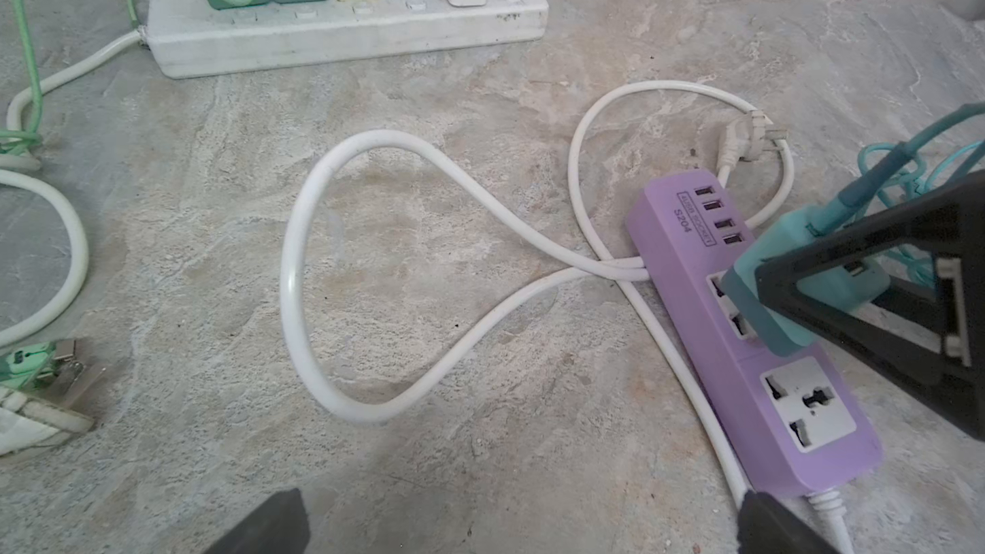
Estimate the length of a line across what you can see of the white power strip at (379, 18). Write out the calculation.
Actual span ≈ 29.6 cm
Edge pixels: (145, 30), (547, 11)
Apparent span = sqrt((547 - 145)^2 + (30 - 11)^2) = 402 px
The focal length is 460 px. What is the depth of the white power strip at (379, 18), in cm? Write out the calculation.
Distance from the camera = focal length * actual span / apparent span = 460 * 29.6 / 402 = 33.9 cm
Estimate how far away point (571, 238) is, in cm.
28.9
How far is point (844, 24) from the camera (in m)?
0.523
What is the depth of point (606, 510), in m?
0.202
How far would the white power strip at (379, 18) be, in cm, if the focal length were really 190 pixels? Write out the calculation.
Distance from the camera = focal length * actual span / apparent span = 190 * 29.6 / 402 = 14.0 cm
